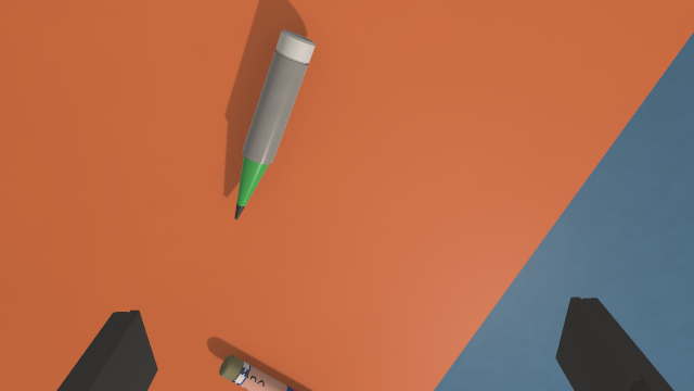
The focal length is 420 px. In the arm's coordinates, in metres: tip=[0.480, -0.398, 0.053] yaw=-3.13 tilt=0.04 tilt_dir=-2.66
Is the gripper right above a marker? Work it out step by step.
Marker: pixel (273, 111)
Where the gripper would land: (340, 148)
Gap right in the image ~ -0.029 m
Gap up in the image ~ 0.024 m
Image right, in the arm's axes = (cos(yaw), sin(yaw)) = (cos(-3.13), sin(-3.13)) = (-1.000, -0.012)
Image up, in the arm's axes = (-sin(yaw), cos(yaw)) = (0.012, -1.000)
Move = gap right * image right + gap up * image up = -0.029 * (-1.000, -0.012) + 0.024 * (0.012, -1.000) = (0.029, -0.024) m
Target = tip + move = (0.480, -0.398) + (0.029, -0.024) = (0.509, -0.422) m
Distance to move = sqrt(0.029**2 + (-0.024)**2) = 0.038 m
Lined up (within 0.02 m)? 0.038 >= 0.02, so no
